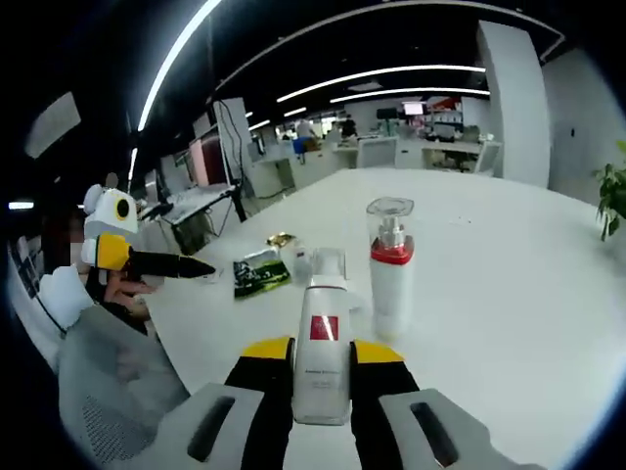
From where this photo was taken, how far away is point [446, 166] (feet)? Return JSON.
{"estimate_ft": 9.6}

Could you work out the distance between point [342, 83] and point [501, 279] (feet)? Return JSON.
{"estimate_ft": 18.6}

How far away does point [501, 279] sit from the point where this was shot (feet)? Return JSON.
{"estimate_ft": 0.8}

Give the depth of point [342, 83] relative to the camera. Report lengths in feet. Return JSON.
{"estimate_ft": 13.5}

